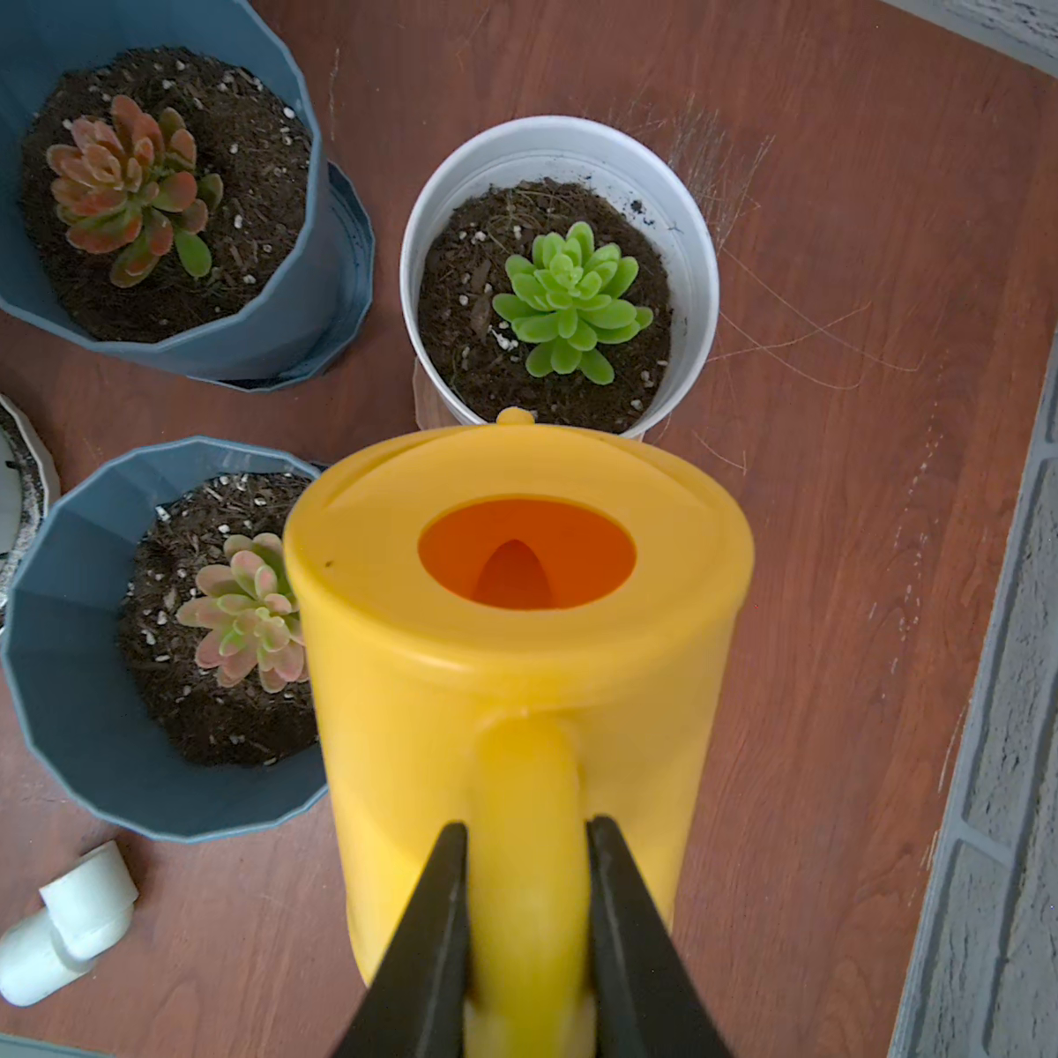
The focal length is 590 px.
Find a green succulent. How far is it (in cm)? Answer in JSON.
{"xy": [563, 306], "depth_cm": 24.6}
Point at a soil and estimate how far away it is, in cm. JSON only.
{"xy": [252, 145], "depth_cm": 25.2}
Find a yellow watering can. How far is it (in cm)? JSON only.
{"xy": [540, 681], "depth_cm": 8.1}
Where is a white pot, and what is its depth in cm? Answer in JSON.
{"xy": [569, 148], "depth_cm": 25.5}
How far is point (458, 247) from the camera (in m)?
0.26
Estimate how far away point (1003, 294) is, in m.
0.40
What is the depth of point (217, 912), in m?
0.34
